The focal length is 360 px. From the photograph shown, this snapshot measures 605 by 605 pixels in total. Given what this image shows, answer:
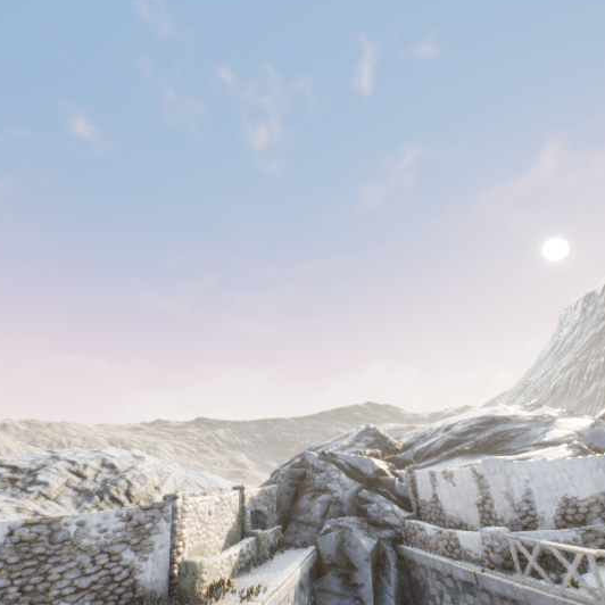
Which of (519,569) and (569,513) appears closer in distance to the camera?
(519,569)

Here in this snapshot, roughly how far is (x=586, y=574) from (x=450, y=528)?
17.6ft

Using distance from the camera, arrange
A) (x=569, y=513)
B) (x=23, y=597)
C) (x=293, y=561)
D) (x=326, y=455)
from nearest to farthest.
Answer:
1. (x=23, y=597)
2. (x=569, y=513)
3. (x=293, y=561)
4. (x=326, y=455)

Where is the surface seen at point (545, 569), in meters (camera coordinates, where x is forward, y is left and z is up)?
(9.94, -6.98, -7.71)

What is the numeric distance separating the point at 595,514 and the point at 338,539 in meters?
10.3

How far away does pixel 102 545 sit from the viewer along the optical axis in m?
11.6

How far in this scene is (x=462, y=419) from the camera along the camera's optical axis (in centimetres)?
2912

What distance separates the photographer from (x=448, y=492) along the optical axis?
47.9 feet

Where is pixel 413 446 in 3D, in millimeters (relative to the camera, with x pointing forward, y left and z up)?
(29002, -9120, -11934)

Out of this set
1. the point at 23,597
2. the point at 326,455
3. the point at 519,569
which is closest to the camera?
the point at 519,569

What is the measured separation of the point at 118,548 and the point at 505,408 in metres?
28.9

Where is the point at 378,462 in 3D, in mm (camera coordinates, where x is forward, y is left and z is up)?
(21494, -4621, -9795)

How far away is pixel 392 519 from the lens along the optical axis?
1726cm

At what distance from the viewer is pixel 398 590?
14.8m

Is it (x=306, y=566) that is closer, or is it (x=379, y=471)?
(x=306, y=566)

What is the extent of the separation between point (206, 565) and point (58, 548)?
4.53 m

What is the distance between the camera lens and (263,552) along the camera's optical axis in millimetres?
16794

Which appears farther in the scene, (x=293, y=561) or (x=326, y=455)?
(x=326, y=455)

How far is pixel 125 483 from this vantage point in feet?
63.5

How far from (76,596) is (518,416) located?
28.5 metres

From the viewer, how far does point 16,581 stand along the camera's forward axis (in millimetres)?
10518

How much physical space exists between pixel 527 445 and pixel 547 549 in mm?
14273

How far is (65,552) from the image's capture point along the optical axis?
11176 millimetres
